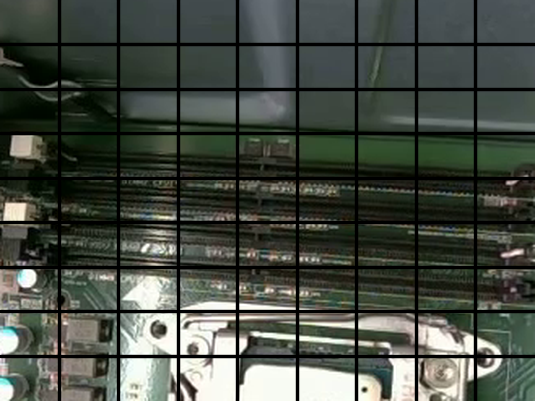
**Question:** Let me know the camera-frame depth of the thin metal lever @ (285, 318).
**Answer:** Depth: 18.0 cm.

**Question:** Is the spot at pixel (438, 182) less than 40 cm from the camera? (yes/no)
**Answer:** yes

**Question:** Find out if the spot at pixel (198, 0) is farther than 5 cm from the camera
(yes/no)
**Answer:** yes

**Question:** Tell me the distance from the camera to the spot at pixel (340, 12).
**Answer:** That's 13.0 cm.

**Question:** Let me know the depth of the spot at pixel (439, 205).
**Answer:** The camera is 18.5 cm from the spot at pixel (439, 205).

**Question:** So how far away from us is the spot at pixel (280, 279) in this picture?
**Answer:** I'd estimate 18.5 cm.

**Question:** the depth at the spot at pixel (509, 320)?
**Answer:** I'd estimate 17.9 cm.

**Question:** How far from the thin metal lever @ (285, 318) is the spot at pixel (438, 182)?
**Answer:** 5.8 cm or so.

